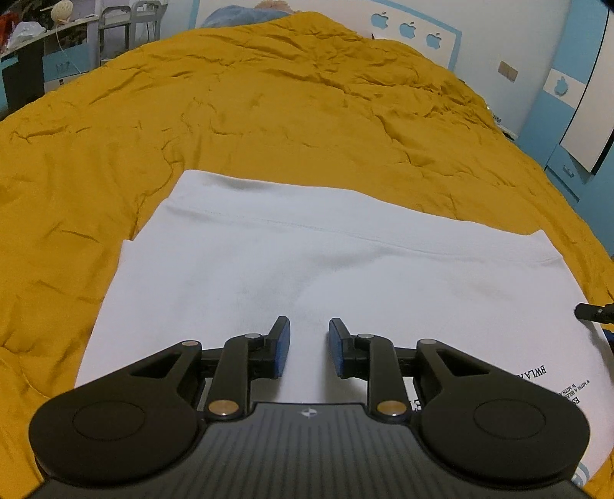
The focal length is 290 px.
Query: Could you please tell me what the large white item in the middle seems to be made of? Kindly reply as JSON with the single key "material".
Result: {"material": "fabric"}
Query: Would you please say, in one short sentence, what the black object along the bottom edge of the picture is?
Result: It is a black two-fingered gripper.
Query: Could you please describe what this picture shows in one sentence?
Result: A black gripper is in front of a white piece of cloth spread over a mustard-yellow quilt, with blue and white furniture in the background.
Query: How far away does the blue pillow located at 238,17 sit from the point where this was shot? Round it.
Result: 85 cm
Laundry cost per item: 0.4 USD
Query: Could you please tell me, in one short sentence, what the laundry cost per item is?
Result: The laundry cost is 0.4 USD per item.
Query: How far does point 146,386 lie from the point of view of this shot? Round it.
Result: 6 cm
